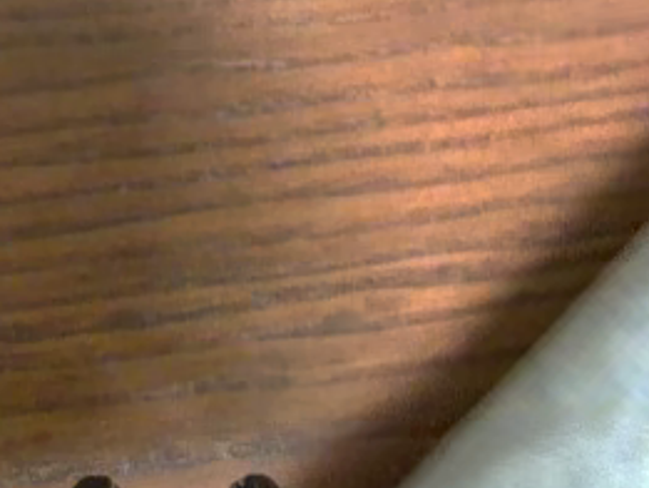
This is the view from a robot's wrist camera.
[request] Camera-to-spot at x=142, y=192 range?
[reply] 5.4 inches
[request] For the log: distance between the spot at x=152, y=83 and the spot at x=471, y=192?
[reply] 2.5 inches
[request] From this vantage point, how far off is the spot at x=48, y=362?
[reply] 5.1 inches
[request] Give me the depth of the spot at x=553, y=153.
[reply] 6.6 inches
